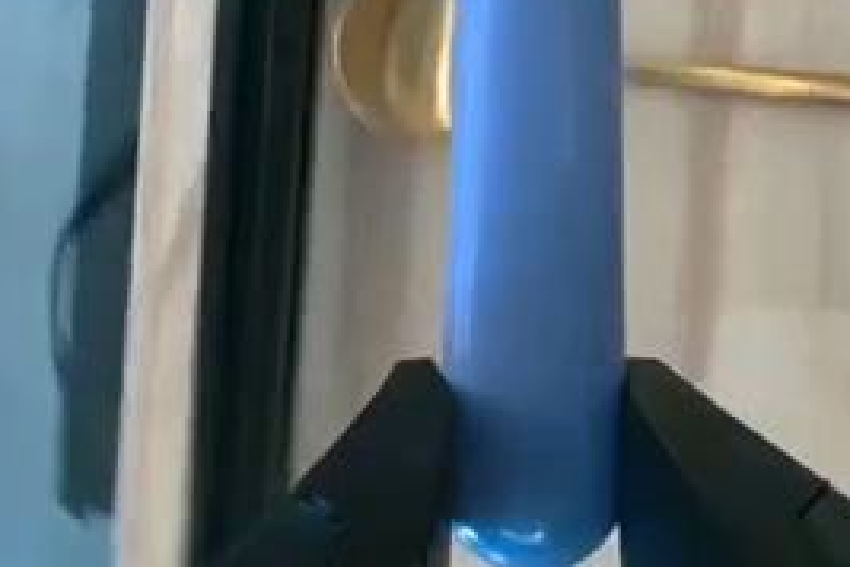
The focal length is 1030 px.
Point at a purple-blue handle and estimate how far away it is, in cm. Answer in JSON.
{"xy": [536, 246], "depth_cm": 9.1}
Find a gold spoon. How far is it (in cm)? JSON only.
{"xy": [396, 23], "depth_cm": 22.1}
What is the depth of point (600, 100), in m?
0.094
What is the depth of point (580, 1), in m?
0.093
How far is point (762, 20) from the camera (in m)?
0.220
